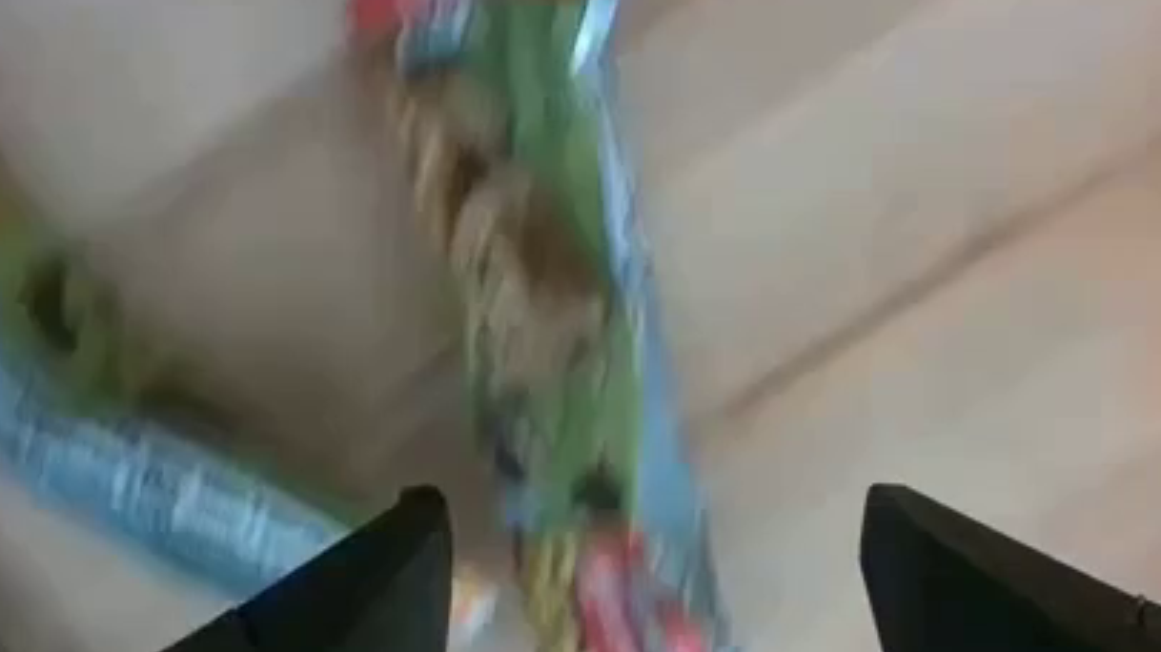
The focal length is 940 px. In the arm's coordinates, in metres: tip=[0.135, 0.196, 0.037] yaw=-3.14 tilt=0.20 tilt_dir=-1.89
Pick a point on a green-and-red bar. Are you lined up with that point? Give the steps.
Green-and-red bar: at (553, 324)
Going straight down, the gripper lands at: (657, 484)
Offset right in the image ~ -0.014 m
Offset up in the image ~ 0.022 m
Image right, in the arm's axes = (cos(yaw), sin(yaw)) = (cos(-3.14), sin(-3.14)) = (-1.000, -0.002)
Image up, in the arm's axes = (-sin(yaw), cos(yaw)) = (0.002, -1.000)
Move = offset right * image right + offset up * image up = -0.014 * (-1.000, -0.002) + 0.022 * (0.002, -1.000) = (0.014, -0.022) m
Goal = tip + move = (0.135, 0.196) + (0.014, -0.022) = (0.149, 0.174) m
Length of the move = sqrt(0.014**2 + (-0.022)**2) = 0.026 m
Lined up (within 0.02 m)? 0.026 >= 0.02, so no
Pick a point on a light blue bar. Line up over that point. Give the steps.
Light blue bar: at (24, 384)
Going straight down, the gripper lands at: (657, 484)
Offset right in the image ~ -0.082 m
Offset up in the image ~ 0.015 m
Image right, in the arm's axes = (cos(yaw), sin(yaw)) = (cos(-3.14), sin(-3.14)) = (-1.000, -0.002)
Image up, in the arm's axes = (-sin(yaw), cos(yaw)) = (0.002, -1.000)
Move = offset right * image right + offset up * image up = -0.082 * (-1.000, -0.002) + 0.015 * (0.002, -1.000) = (0.082, -0.015) m
Goal = tip + move = (0.135, 0.196) + (0.082, -0.015) = (0.217, 0.181) m
Length of the move = sqrt(0.082**2 + (-0.015)**2) = 0.083 m
Lined up to begin with (within 0.02 m)? 0.083 >= 0.02, so no
